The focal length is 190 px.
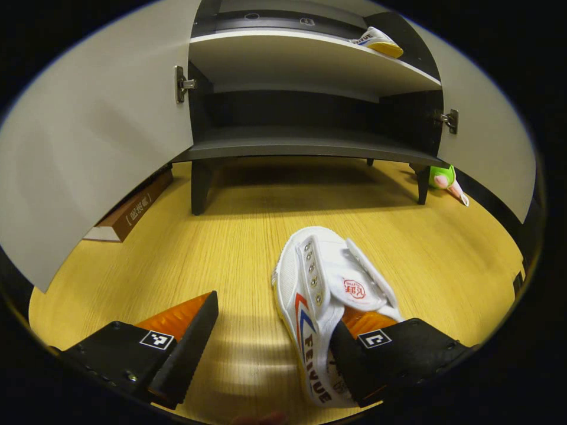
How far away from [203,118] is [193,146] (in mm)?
110

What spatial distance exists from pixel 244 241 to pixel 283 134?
0.675 feet

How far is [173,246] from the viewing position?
22.1 centimetres

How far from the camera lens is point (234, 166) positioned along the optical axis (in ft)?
1.53

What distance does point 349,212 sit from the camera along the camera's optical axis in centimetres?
30.3

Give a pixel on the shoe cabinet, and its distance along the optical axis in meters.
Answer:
[306,141], 0.243 meters

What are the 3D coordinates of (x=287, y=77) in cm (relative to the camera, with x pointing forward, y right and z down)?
(31.9, 1.6, -34.5)

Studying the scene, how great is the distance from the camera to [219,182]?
38.3 centimetres

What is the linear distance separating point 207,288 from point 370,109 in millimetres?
595

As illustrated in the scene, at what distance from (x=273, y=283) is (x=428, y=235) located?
276 millimetres

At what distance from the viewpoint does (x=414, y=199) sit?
359 mm

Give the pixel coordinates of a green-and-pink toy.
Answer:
(445,180)

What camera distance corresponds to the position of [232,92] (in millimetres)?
358

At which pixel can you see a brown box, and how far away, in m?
[132,206], 0.237 m

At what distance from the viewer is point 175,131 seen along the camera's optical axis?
161 millimetres

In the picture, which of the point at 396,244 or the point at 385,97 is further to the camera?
the point at 385,97

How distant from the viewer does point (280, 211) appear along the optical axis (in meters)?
0.30

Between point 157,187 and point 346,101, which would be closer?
point 157,187

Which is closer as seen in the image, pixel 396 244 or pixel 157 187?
pixel 396 244

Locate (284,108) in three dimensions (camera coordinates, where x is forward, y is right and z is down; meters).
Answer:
(0.407, 0.007, -0.297)

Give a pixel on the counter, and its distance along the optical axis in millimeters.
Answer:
(224, 248), 227 millimeters
